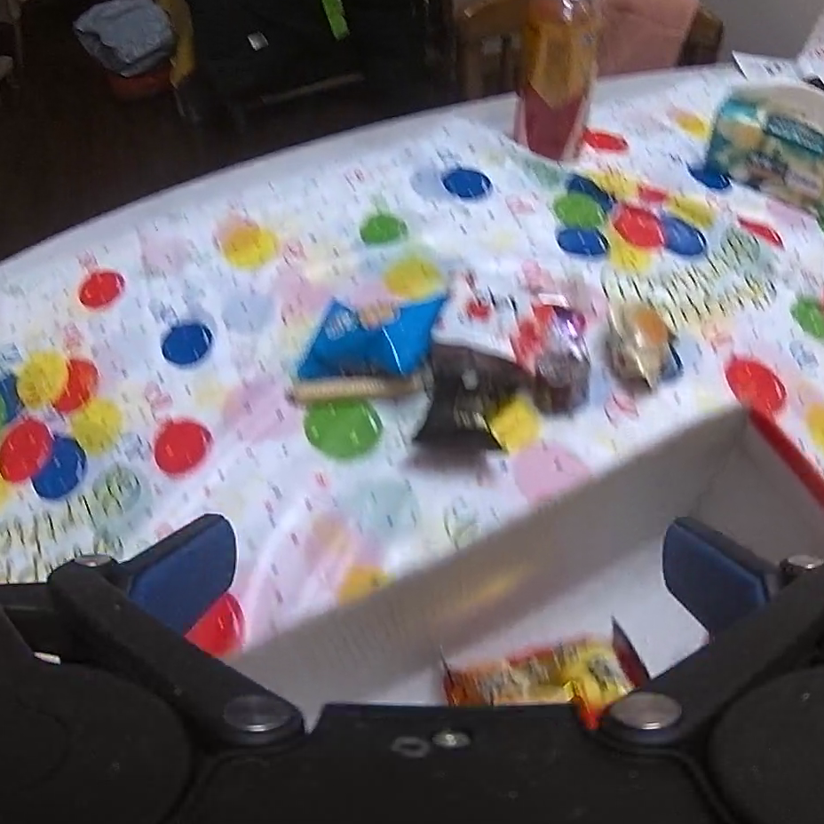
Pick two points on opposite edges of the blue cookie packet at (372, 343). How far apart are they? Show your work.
Physical size ≈ 4.3 cm
Opposite edges: (371, 306), (374, 375)
Size in pixels = sqrt((374 - 371)^2 + (375 - 306)^2) = 69 px
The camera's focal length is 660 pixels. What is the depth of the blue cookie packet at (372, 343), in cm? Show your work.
Distance from the camera = focal length * physical size / size in pixels = 660 * 4.3 / 69 = 41.1 cm
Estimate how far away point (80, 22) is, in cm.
197.6
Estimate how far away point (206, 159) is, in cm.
187.3
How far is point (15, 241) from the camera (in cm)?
164.2
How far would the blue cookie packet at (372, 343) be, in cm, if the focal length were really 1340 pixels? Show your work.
Distance from the camera = focal length * physical size / size in pixels = 1340 * 4.3 / 69 = 83.5 cm
